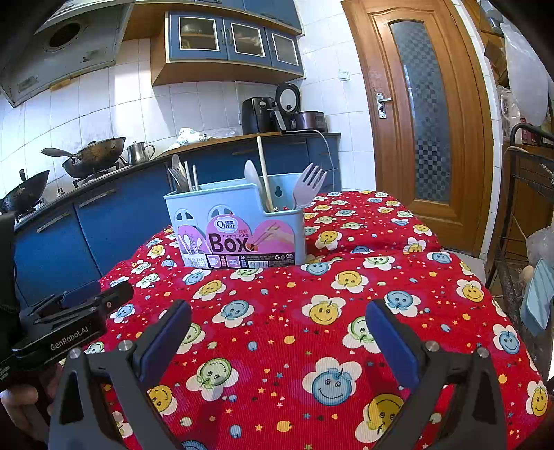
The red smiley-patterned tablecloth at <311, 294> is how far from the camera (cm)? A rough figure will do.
The camera is 20 cm from the red smiley-patterned tablecloth at <311, 294>.
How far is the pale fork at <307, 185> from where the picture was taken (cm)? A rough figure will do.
That's 22 cm.
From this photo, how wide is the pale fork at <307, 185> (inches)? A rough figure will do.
That'd be about 1 in.
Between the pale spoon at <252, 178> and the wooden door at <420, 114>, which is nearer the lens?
The pale spoon.
